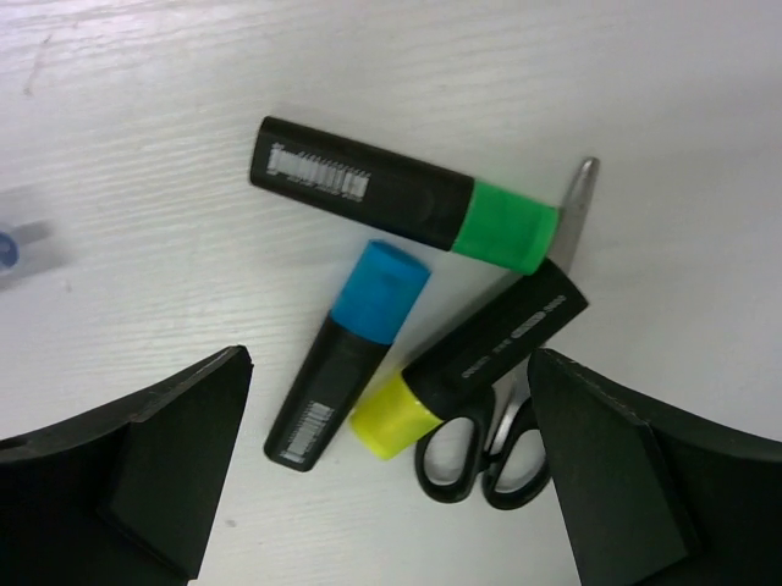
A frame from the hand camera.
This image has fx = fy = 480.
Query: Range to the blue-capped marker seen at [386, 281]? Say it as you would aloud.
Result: Seventeen centimetres
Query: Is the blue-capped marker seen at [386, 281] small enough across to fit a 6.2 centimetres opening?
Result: Yes
